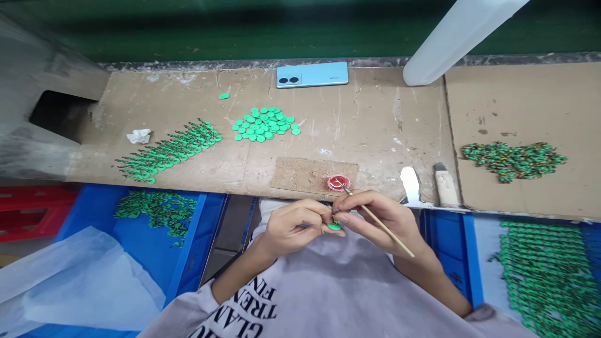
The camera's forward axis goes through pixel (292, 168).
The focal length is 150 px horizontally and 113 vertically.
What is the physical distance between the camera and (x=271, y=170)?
309 mm

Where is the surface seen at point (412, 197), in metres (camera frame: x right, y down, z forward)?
(0.223, 0.071, 0.278)

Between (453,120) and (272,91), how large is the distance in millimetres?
388

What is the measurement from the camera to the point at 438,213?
0.45 meters

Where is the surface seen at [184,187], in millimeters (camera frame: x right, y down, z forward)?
(-231, 52, 318)

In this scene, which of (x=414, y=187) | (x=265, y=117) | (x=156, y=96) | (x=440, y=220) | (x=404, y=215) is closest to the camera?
(x=404, y=215)

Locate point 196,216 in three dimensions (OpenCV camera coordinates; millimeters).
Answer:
(-265, 174, 411)

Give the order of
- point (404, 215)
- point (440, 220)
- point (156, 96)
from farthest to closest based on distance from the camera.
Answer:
point (440, 220)
point (156, 96)
point (404, 215)

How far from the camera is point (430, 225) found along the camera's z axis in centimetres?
46.4

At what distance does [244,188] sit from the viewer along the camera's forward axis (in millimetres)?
308

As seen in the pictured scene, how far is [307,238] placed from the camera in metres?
0.19

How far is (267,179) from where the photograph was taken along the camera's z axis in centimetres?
30.6

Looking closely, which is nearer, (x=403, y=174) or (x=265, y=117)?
(x=403, y=174)

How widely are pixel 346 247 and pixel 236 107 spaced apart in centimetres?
48.3

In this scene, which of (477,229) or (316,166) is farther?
(477,229)

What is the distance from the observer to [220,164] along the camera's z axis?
1.061 ft

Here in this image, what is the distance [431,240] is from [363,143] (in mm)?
478

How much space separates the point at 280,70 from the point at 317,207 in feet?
1.33

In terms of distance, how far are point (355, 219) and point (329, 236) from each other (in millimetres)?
212

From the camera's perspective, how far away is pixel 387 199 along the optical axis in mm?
163

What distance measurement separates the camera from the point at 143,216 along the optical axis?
541 mm

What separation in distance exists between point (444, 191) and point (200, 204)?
0.55 meters

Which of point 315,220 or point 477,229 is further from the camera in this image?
point 477,229
